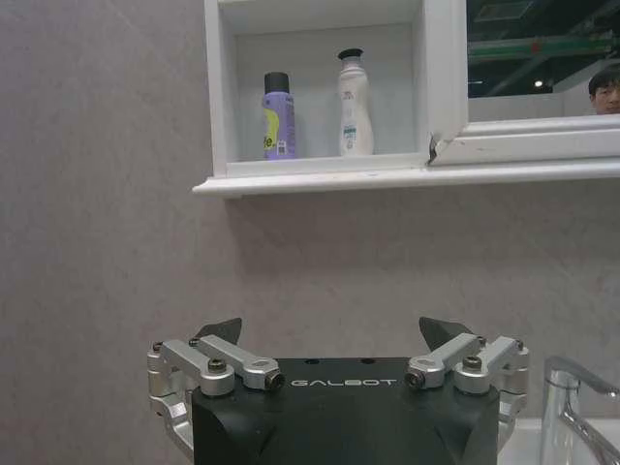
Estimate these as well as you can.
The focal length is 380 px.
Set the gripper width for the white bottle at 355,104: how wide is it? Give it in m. 0.035m
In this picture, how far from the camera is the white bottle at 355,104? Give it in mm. 508mm
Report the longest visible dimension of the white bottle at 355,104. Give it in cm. 14.5cm
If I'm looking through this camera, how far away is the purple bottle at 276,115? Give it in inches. 20.0in
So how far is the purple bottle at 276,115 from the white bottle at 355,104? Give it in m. 0.106m
